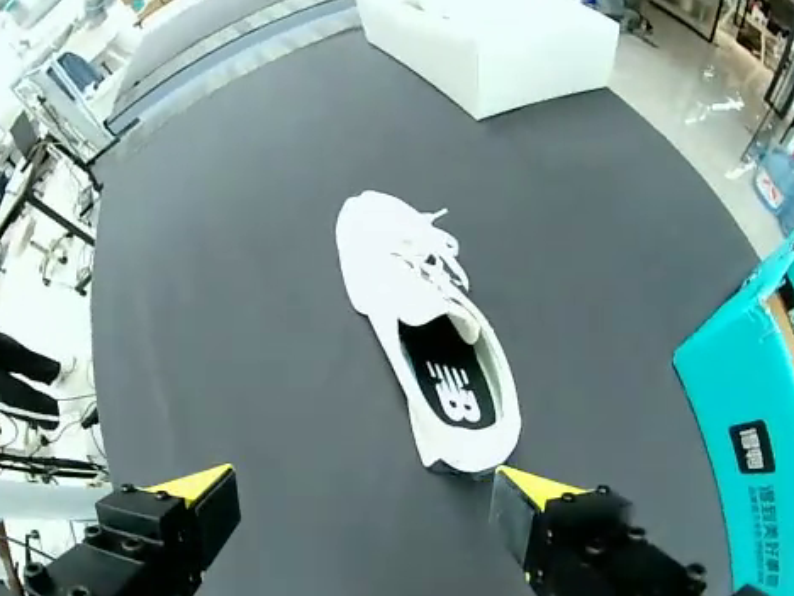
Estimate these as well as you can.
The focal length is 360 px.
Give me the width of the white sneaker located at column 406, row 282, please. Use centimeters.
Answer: 7.3 cm
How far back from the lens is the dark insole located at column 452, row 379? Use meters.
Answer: 0.290 m
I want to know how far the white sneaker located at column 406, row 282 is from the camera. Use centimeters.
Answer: 25.3 cm
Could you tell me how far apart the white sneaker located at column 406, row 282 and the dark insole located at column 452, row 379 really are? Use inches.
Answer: 3.6 in
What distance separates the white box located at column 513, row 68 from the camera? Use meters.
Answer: 0.337 m
